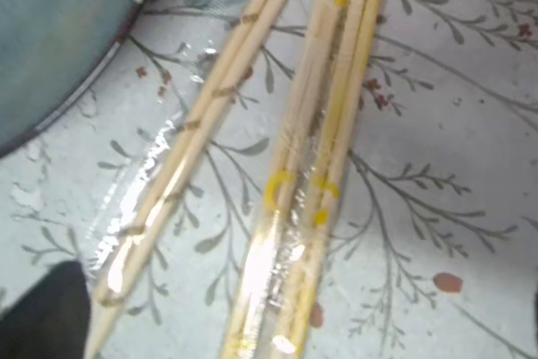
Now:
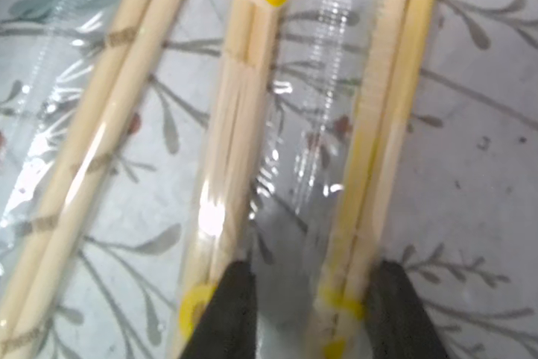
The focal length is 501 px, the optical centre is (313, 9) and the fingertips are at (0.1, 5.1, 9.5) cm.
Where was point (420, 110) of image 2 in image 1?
[420, 78]
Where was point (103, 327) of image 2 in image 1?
[215, 201]
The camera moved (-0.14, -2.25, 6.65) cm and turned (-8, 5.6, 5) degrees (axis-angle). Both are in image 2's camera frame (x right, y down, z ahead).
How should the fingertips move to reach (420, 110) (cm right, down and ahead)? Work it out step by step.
Match in image 1: (420, 78)
Lens distortion: small
Corrected for the turn = (420, 78) rotated by (8, -5.6, -5) degrees = (371, 0)
Disparity in y = 0 − 110 = -110 px
Pixels from centre = 0 − 9 = -9 px
Depth = (focal length × move down − pixels from centre × move ahead) ÷ disparity = (501 × (-2.25) − (-9) × 6.65) ÷ (-110) = (-1127.25 − (-59.85)) ÷ (-110) = -1067.4 ÷ (-110) = 9.7 cm
Right of the camera ≈ 2.1 cm
Down from the camera ≈ 1.8 cm
Offset = (right, down, depth) − fingertips = (2.1, 1.8, 9.7) − (0.1, 5.1, 9.5) = (2.0, -3.3, 0.2) cm
Between the fingers? no
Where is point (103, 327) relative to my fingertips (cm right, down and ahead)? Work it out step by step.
Match in image 1: (215, 201)
Lens distortion: small
Corrected for the turn = (215, 201) rotated by (8, -5.6, -5) degrees = (182, 137)
Disparity in y = 137 − 327 = -190 px
Pixels from centre = 137 − 9 = 128 px
Depth = (focal length × move down − pixels from centre × move ahead) ÷ disparity = (501 × (-2.25) − 128 × 6.65) ÷ (-190) = (-1127.25 − 851.2) ÷ (-190) = -1978.45 ÷ (-190) = 10.4 cm
Right of the camera ≈ -4.4 cm
Down from the camera ≈ 6.2 cm
Offset = (right, down, depth) − fingertips = (-4.4, 6.2, 10.4) − (0.1, 5.1, 9.5) = (-4.5, 1.1, 0.9) cm
Between the fingers? maybe
